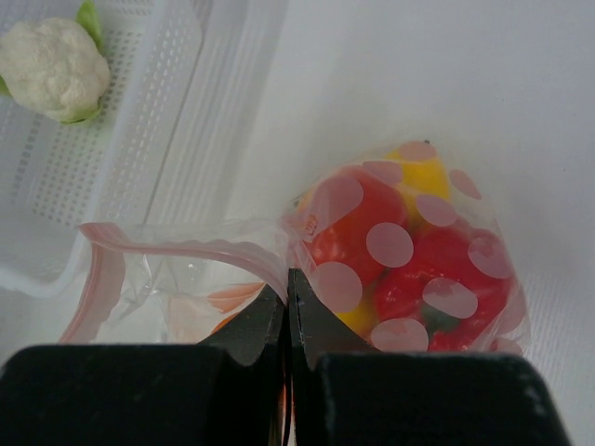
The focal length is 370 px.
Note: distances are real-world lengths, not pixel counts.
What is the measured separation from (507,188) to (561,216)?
44mm

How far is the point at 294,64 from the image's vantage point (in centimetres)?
37.2

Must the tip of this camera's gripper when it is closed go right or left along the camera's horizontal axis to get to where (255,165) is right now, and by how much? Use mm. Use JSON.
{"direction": "left", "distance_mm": 39}

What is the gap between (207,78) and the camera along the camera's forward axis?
0.404m

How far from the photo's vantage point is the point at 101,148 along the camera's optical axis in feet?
1.439

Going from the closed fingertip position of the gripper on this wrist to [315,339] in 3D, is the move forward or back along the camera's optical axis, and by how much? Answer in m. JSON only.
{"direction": "back", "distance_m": 0.068}

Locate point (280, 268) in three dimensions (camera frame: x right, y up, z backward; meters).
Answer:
(-0.006, -0.016, -0.138)

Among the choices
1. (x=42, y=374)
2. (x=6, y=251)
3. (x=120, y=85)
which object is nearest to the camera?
(x=42, y=374)

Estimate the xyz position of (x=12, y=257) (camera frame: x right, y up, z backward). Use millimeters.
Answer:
(-281, -31, -355)

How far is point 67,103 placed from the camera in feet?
1.309

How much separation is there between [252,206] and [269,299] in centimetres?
26.3

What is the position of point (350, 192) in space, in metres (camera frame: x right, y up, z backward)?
(0.029, 0.018, -0.202)

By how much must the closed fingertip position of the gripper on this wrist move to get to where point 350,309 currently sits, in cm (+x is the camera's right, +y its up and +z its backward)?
(3.0, -2.1, -3.0)

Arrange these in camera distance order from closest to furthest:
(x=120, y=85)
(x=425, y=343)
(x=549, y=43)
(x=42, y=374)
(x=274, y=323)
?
(x=42, y=374)
(x=274, y=323)
(x=425, y=343)
(x=549, y=43)
(x=120, y=85)

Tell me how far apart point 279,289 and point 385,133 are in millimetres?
253

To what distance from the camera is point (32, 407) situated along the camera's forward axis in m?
0.030

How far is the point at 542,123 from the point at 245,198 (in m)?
0.269

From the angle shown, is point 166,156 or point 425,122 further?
point 166,156

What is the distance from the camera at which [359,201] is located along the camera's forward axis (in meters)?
0.200

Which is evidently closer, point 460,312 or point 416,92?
point 460,312

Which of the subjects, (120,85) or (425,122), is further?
(120,85)

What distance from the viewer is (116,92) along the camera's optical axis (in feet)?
1.446

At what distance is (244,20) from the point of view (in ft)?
1.309

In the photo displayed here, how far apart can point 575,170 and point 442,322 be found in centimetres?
19.7

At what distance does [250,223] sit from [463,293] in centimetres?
21.8

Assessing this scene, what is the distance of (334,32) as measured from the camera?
36.3cm

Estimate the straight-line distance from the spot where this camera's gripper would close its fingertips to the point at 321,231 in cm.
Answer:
4.7
